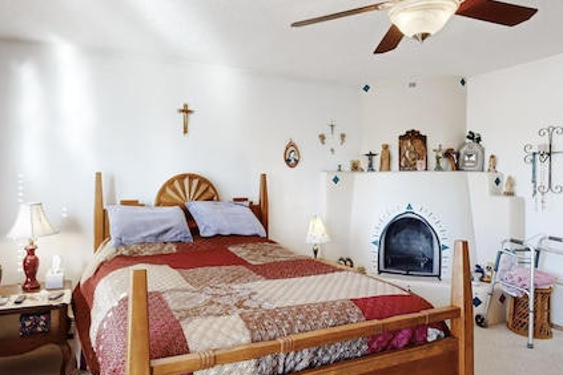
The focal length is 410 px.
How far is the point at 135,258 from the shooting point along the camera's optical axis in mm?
2868

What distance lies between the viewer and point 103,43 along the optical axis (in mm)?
3433

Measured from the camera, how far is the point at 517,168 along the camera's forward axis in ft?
14.0

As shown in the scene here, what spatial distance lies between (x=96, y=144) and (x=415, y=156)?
3282mm

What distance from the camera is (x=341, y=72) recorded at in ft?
14.2

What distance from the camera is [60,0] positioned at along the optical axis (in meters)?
2.63

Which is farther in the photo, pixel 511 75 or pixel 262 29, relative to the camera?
pixel 511 75

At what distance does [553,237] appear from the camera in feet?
12.8

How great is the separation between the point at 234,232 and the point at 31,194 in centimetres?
173

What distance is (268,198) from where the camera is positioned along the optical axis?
434 centimetres

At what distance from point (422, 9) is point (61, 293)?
9.35 ft

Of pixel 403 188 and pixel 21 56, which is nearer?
pixel 21 56

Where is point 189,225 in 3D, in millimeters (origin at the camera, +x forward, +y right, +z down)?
(3668, -823, 339)

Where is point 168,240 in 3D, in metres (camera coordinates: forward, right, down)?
(3.31, -0.92, 0.42)

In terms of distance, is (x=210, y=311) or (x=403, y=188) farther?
(x=403, y=188)

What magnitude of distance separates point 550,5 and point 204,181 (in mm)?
3052

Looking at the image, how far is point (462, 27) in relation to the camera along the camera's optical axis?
3153mm

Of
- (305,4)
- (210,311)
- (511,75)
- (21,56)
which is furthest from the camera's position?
(511,75)

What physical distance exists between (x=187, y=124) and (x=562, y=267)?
3.74 metres

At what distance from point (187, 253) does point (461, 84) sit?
138 inches

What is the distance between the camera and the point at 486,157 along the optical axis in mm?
4518

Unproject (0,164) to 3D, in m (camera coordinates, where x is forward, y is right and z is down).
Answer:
(3.32, -2.29, -0.19)

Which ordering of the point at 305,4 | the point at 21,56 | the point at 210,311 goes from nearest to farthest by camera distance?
the point at 210,311 → the point at 305,4 → the point at 21,56
